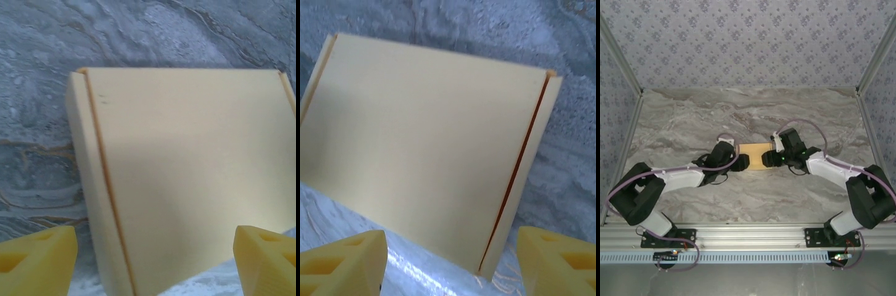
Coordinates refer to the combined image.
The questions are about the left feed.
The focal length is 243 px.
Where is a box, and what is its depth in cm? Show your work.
Position in the image: (198, 179)
Edge pixels: (183, 69), (221, 262)
Apparent size = √((221 - 183)² + (262 - 69)²) = 197 px
Actual size ≈ 10.1 cm
Distance from the camera = focal length × actual size / apparent size = 243 × 10.1 / 197 = 12.5 cm
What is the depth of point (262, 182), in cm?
13.8
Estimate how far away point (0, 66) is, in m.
0.13
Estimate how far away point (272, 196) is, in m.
0.14
